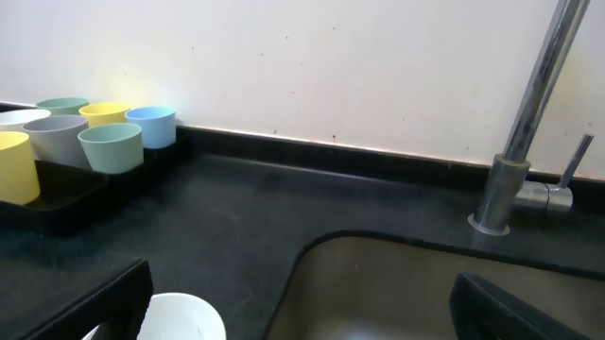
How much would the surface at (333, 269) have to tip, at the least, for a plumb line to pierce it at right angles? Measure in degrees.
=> 3°
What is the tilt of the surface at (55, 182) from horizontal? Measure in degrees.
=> 84°
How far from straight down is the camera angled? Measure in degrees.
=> 62°
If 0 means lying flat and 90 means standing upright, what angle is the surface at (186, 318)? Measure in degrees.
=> 75°
